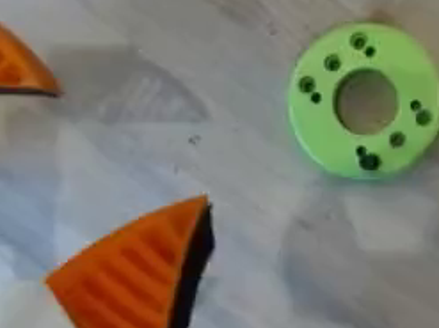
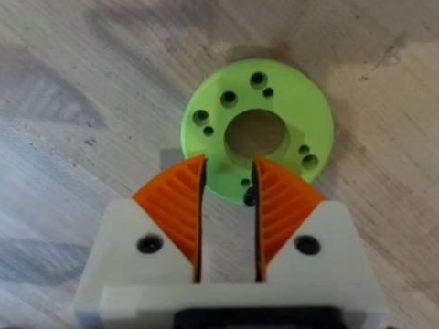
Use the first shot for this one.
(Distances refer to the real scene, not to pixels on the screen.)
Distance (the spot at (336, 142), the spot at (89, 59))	6.4 inches
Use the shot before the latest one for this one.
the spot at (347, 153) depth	14.5 inches
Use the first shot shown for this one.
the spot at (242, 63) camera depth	15.7 inches
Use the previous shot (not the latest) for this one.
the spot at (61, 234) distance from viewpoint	17.1 inches
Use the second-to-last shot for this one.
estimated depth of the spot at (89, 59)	16.6 inches
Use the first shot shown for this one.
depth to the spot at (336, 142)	14.5 inches
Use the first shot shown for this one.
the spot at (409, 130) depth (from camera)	14.1 inches
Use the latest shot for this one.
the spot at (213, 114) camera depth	8.0 inches
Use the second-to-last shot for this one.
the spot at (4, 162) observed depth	17.4 inches
